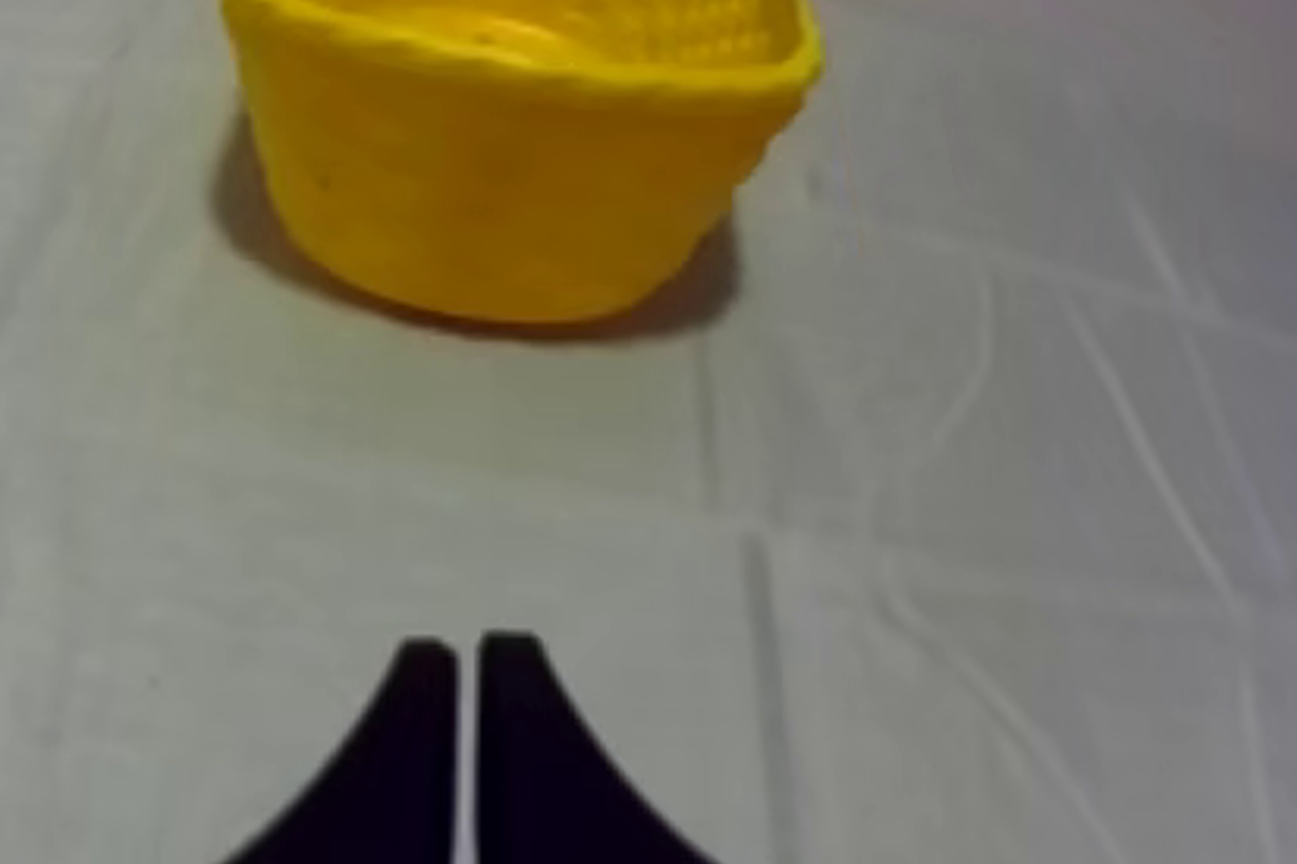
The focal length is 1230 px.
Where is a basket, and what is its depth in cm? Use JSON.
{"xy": [507, 76], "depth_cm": 29.9}
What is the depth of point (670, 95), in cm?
30.8
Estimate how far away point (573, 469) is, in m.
0.356
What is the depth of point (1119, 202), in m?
0.546
